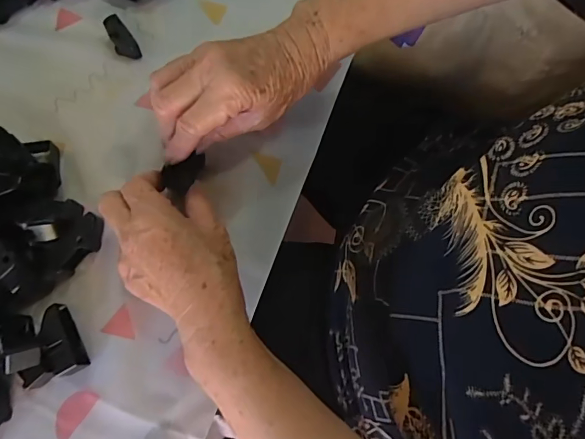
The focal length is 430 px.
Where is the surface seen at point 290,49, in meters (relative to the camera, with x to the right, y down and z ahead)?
(-0.001, -0.123, 0.305)

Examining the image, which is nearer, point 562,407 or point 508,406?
point 562,407

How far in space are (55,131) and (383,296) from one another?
0.31 metres

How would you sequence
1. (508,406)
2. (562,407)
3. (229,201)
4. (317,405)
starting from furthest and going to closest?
(229,201)
(317,405)
(508,406)
(562,407)

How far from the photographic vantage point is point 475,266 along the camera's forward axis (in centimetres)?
25.4

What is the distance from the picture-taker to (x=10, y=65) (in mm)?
381

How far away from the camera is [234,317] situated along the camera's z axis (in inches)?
10.71

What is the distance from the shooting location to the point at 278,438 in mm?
250

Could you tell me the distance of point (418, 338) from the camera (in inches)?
11.18

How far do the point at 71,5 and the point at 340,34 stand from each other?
277mm

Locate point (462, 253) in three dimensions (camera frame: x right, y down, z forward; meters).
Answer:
(0.103, 0.021, 0.262)

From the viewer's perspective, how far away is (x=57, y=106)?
374 mm

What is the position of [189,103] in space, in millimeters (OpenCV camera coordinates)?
(-73, -82, 298)

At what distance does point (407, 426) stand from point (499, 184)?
171 millimetres

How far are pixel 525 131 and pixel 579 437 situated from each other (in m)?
0.17

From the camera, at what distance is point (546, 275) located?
229 millimetres

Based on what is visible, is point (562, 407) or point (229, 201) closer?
point (562, 407)

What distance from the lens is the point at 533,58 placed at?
388 millimetres

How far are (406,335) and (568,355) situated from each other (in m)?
0.10

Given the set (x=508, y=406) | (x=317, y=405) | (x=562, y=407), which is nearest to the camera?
(x=562, y=407)

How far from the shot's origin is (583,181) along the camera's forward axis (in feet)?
0.74

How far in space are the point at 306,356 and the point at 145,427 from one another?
0.15 meters

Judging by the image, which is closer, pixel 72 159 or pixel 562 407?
pixel 562 407
